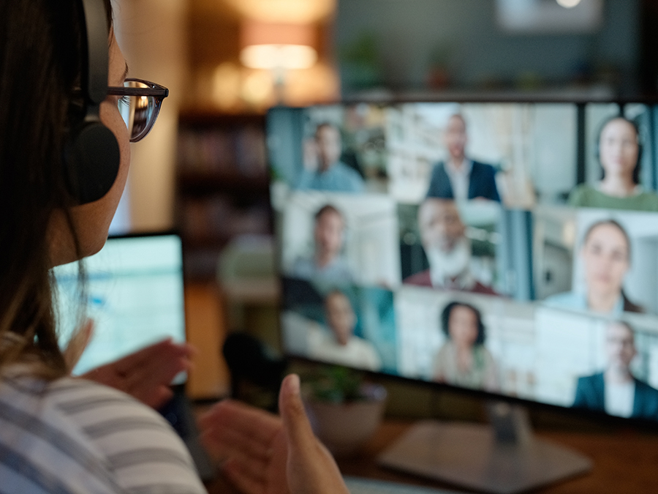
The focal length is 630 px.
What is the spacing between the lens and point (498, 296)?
2.89 feet

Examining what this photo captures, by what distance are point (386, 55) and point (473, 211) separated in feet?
7.04

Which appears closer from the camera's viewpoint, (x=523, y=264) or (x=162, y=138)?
(x=523, y=264)

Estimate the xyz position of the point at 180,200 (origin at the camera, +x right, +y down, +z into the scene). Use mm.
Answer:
(-1148, -361, 4820)

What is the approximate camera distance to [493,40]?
107 inches

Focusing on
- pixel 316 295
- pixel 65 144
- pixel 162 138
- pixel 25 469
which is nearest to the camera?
pixel 25 469

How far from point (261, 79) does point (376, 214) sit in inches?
183

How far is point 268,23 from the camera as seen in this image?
4198 mm

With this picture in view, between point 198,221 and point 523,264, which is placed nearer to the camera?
point 523,264

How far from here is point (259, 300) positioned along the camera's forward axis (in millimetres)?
2629

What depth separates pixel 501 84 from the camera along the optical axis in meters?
2.72

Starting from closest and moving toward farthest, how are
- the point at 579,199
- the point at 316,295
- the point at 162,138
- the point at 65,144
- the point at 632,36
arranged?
the point at 65,144, the point at 579,199, the point at 316,295, the point at 632,36, the point at 162,138

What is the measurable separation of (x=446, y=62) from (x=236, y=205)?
2.56 m

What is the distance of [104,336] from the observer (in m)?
1.06

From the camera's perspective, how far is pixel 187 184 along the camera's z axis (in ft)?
16.0

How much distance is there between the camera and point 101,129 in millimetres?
483

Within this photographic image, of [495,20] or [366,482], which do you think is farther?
[495,20]

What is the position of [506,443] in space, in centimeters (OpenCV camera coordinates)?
(28, 31, 99)

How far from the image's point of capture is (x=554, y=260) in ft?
2.71

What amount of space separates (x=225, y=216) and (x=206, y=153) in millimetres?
503

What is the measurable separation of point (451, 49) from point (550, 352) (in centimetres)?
219

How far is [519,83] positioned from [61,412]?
8.62 feet

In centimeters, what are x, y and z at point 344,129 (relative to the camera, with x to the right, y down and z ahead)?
(2, -19, 100)
